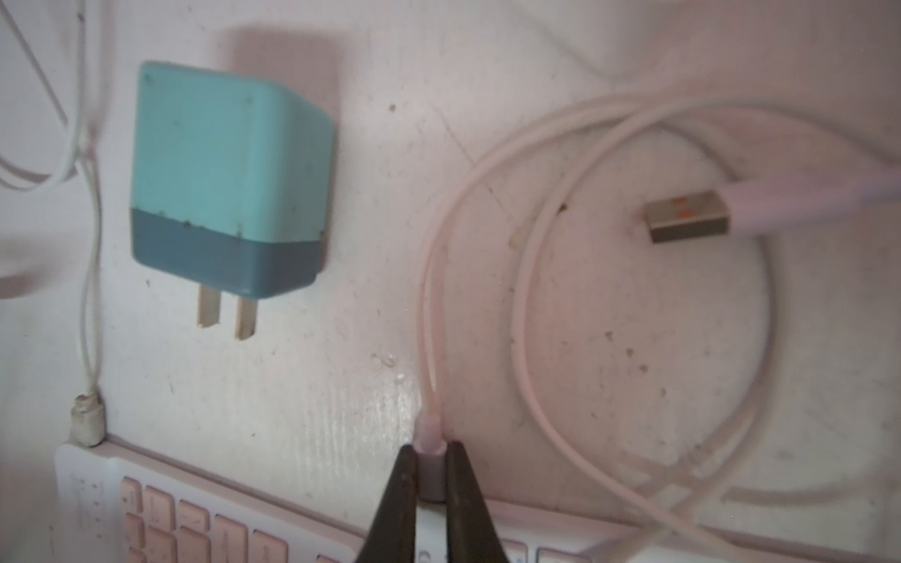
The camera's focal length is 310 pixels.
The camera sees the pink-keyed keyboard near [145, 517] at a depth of 129 mm.
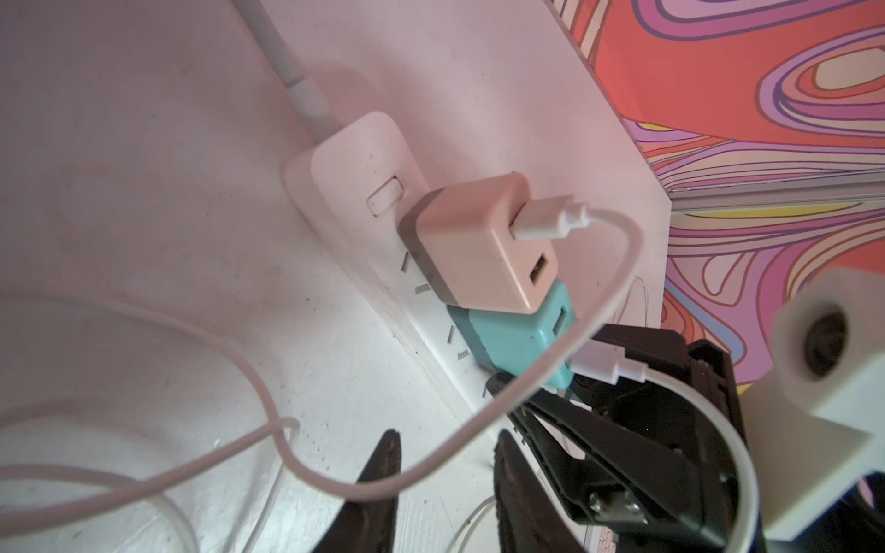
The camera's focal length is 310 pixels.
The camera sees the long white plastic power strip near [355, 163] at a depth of 105 mm.
